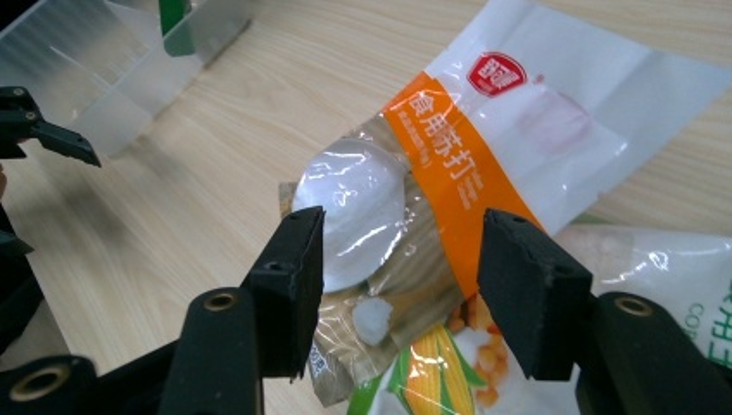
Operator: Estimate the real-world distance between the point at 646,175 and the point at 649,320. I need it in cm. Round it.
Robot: 17 centimetres
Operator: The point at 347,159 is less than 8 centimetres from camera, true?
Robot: Nope
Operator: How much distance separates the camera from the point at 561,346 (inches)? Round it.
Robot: 3 inches
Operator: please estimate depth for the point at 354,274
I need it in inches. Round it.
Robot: 7 inches
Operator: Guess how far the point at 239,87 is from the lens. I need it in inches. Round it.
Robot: 14 inches
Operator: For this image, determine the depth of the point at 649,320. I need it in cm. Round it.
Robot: 6 centimetres
